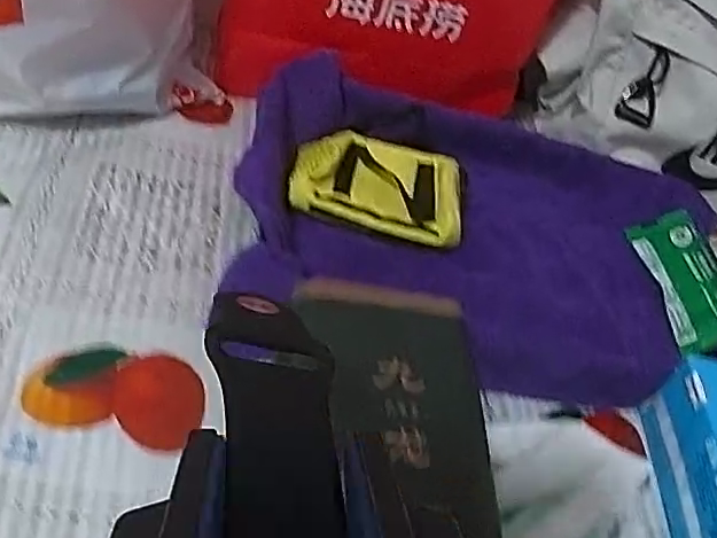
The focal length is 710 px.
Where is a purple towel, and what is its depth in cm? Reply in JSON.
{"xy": [545, 275], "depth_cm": 43.2}
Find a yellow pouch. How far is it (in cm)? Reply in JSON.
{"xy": [386, 187], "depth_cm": 42.8}
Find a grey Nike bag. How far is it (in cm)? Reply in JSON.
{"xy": [653, 78], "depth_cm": 47.3}
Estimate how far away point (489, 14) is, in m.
0.455
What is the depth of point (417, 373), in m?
0.277
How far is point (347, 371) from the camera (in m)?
0.271
